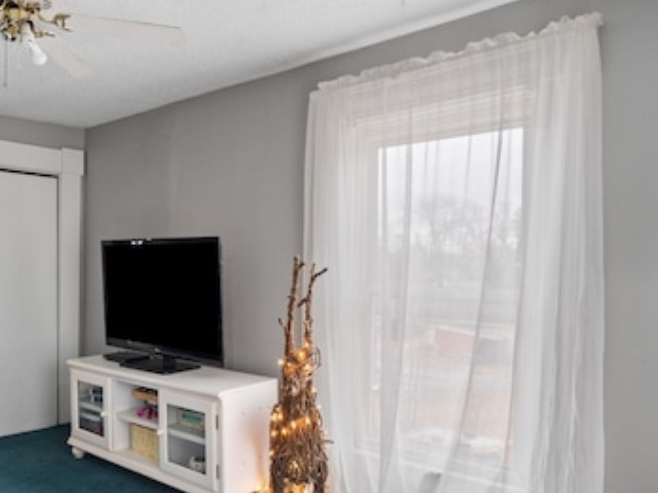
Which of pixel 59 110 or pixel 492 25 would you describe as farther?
pixel 59 110

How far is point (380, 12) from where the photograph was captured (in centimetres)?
284

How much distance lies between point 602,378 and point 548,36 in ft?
4.38

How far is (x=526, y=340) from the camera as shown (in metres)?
2.58

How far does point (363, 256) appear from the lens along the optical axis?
3.07 metres

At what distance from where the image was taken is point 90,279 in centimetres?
467

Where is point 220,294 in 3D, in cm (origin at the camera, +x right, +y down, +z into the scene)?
(-60, 27, 327)

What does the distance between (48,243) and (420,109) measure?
3.09 metres

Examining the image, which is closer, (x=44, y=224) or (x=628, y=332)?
(x=628, y=332)

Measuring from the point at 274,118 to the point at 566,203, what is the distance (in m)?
1.69

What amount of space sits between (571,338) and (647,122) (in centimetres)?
82

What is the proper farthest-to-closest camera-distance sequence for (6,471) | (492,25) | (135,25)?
(6,471) → (492,25) → (135,25)

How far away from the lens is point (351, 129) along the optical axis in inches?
125

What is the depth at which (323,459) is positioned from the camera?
2622mm

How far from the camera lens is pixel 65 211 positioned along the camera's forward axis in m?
4.60

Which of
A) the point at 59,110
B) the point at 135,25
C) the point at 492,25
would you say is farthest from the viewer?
the point at 59,110

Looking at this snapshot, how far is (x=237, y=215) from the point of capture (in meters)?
3.69

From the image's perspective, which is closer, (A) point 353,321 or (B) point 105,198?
(A) point 353,321

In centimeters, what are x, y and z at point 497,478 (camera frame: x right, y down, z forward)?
(70, 99, 263)

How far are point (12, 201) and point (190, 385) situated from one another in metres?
2.27

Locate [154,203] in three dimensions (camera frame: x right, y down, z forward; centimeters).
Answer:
(-124, -30, 419)

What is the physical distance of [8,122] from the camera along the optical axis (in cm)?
426

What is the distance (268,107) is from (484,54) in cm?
128
